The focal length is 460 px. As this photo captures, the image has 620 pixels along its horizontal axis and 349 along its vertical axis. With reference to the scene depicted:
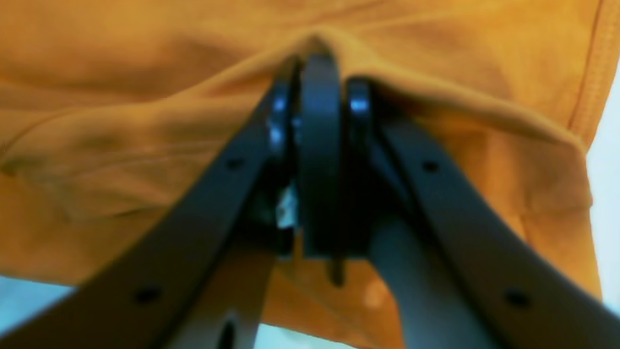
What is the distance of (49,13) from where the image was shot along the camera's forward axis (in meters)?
0.15

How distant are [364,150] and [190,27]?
85 millimetres

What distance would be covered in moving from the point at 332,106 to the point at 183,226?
3.7 cm

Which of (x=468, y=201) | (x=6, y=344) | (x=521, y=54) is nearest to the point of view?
(x=6, y=344)

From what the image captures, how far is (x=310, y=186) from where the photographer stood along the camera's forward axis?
9.4 centimetres

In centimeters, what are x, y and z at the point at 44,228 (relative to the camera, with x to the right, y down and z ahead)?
(-8.7, 1.7, 15.9)

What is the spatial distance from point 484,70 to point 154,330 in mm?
121

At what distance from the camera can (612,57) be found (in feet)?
0.45

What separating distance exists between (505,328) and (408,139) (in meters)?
0.04

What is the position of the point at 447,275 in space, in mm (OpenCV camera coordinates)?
(19, 14, 64)

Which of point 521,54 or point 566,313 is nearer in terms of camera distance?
point 566,313

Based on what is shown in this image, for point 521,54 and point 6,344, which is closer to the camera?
point 6,344

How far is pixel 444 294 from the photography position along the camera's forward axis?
0.220 ft

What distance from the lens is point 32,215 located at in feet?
0.52

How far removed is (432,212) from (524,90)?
0.09 m

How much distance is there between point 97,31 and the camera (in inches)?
6.01

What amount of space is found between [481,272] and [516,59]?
0.323 ft

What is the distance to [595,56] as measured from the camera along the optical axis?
0.14 metres

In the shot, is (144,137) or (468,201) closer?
(468,201)

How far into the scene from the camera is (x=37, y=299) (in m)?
0.19

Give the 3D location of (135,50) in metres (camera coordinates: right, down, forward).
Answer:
(-0.057, -0.041, 0.151)

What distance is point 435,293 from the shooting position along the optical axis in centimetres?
7.0

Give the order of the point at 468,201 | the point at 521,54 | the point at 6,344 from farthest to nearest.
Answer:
the point at 521,54
the point at 468,201
the point at 6,344
